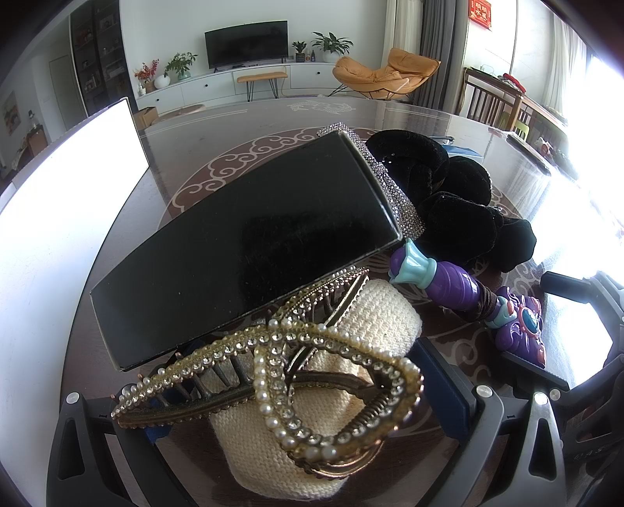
Question: distance camera the spot at pixel column 259, row 442
(1) 6.1cm
(2) 12.2cm
Answer: (1) 6.1cm

Question: distance camera the spot at pixel column 404, row 448
(1) 7.5cm
(2) 14.5cm
Answer: (1) 7.5cm

Question: distance camera the spot at pixel column 414, row 258
(1) 7.9cm
(2) 15.2cm
(3) 4.1cm
(4) 29.4cm
Answer: (1) 7.9cm

Question: distance camera the spot at pixel column 302, row 263
(1) 15.2cm
(2) 3.4cm
(3) 7.1cm
(4) 32.2cm
Answer: (3) 7.1cm

Question: distance camera the spot at pixel column 297, row 381
(1) 12.8cm
(2) 7.1cm
Answer: (2) 7.1cm

